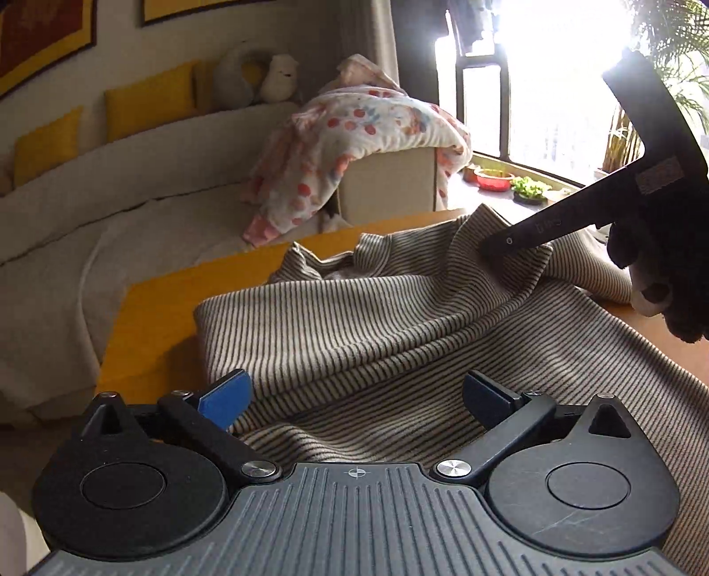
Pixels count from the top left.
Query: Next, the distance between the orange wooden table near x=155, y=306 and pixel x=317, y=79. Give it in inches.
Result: Just about 48.3 in.
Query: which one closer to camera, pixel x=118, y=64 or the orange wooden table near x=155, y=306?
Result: That's the orange wooden table near x=155, y=306.
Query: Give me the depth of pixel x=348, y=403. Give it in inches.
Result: Roughly 6.7 in from the viewpoint.
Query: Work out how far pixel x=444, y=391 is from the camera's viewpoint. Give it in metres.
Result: Maybe 0.172 m.
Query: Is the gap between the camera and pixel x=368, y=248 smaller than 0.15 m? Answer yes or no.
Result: No.
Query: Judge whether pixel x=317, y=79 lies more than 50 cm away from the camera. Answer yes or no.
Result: Yes.
